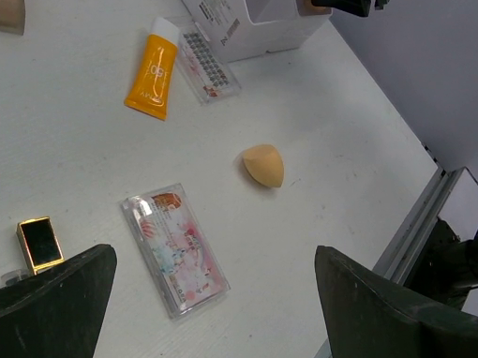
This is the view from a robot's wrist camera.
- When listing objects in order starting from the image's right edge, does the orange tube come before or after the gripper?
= after
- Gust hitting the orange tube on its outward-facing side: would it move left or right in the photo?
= right
